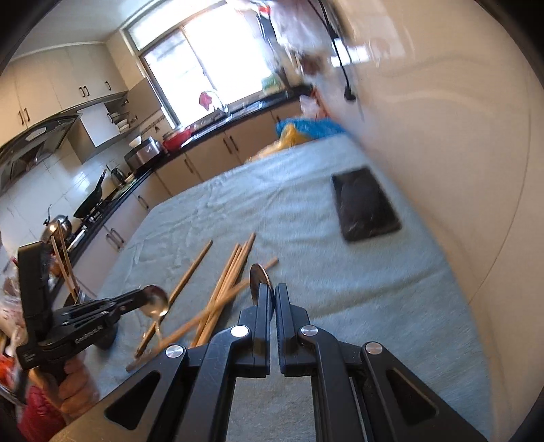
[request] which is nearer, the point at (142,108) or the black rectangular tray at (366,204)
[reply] The black rectangular tray at (366,204)
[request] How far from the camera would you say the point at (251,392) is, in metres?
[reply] 0.152 metres
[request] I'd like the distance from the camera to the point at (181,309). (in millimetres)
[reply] 268 millimetres
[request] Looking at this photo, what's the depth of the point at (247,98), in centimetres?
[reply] 169.3 centimetres
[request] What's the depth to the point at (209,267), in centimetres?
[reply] 31.5 centimetres
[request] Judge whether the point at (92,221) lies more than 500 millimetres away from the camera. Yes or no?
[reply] Yes
